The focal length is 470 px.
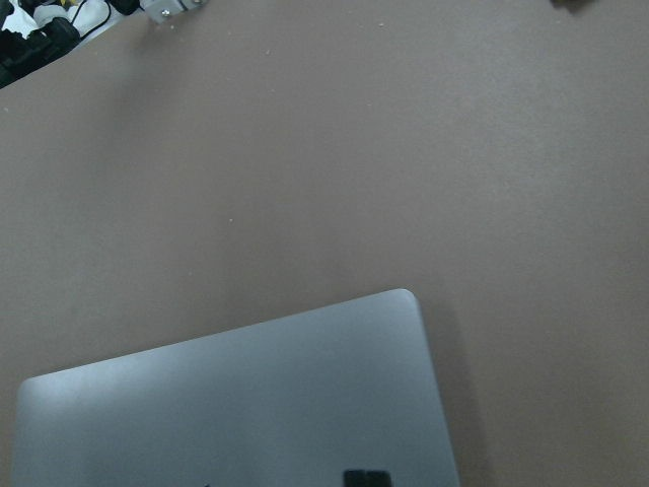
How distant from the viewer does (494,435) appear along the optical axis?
25.0cm

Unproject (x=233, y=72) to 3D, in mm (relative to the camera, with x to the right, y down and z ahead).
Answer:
(-80, -147, 406)

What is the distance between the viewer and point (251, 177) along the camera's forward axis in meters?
0.362

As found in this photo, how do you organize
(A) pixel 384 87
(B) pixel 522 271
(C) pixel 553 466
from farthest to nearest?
(A) pixel 384 87 > (B) pixel 522 271 > (C) pixel 553 466

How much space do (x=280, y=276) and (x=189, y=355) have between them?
0.081m

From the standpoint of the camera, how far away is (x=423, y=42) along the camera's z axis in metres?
0.351

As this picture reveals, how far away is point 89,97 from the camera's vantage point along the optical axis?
1.508ft

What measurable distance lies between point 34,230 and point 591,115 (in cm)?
45.3

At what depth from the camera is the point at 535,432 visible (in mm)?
245

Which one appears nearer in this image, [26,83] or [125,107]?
[125,107]

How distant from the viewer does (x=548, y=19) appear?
1.061ft

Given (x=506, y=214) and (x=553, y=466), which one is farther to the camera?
(x=506, y=214)

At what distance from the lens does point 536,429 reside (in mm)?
245

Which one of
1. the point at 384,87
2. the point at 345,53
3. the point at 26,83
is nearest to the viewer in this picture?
the point at 384,87

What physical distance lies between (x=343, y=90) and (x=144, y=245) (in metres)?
0.198

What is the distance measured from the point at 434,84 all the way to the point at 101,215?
0.291 meters

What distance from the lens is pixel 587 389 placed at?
24.4cm

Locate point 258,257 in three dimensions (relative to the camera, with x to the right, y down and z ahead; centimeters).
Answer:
(-4.9, 1.1, 33.6)

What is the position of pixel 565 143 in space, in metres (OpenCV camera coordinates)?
(0.149, -0.061, 0.291)

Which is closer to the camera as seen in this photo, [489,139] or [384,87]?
[489,139]

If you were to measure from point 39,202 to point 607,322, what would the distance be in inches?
18.20

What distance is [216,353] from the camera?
312mm

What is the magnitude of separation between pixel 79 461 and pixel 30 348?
4.40 inches
